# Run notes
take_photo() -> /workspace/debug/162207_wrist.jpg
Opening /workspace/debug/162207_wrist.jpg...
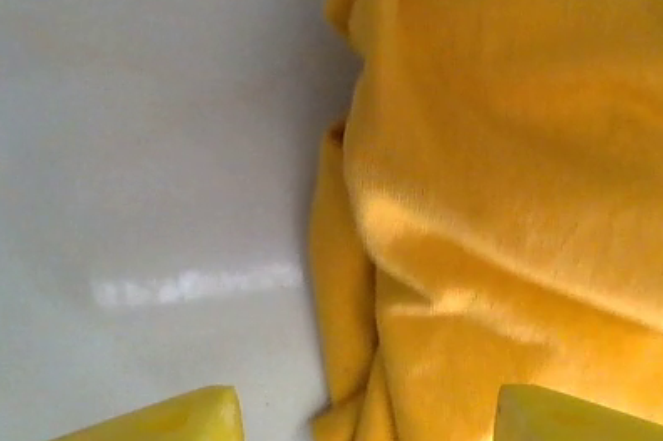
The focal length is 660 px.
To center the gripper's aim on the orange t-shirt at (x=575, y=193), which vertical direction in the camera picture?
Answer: Up.
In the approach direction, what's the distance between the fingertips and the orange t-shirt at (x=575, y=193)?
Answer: Approximately 0.049 m.
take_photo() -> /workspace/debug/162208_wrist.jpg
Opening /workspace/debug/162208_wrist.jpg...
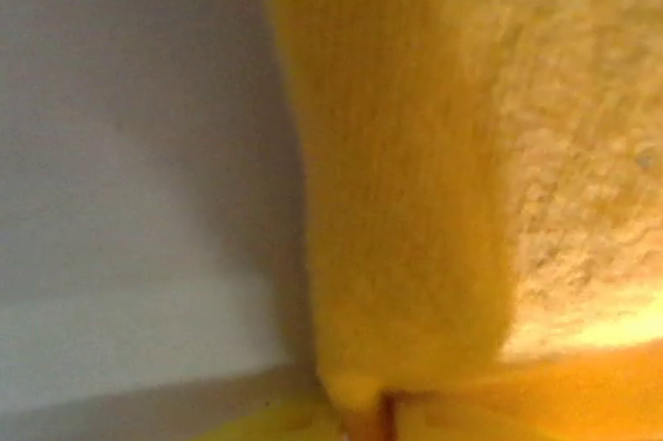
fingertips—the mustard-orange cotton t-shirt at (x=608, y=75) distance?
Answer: Approximately 0.057 m.
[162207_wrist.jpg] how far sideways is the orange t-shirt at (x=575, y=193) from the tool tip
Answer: 0.042 m to the right.
